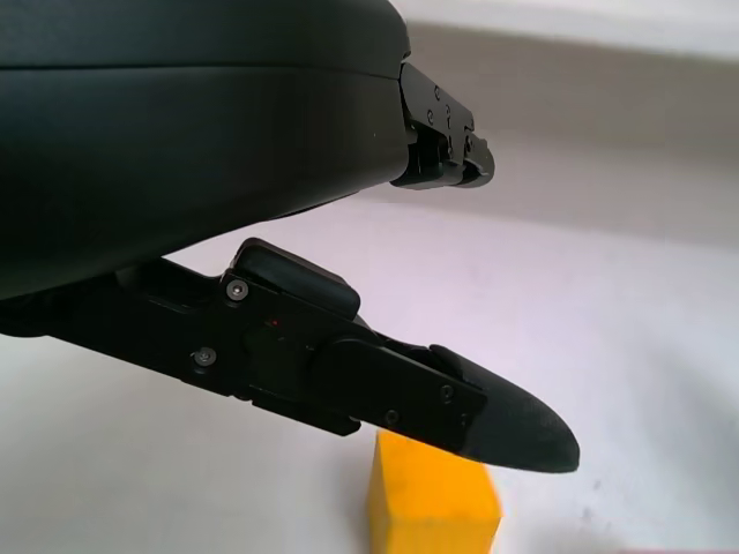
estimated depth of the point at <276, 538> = 8.4 inches
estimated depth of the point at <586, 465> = 10.4 inches
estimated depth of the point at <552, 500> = 9.6 inches
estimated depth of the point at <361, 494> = 9.3 inches
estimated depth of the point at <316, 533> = 8.5 inches
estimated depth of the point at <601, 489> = 9.9 inches
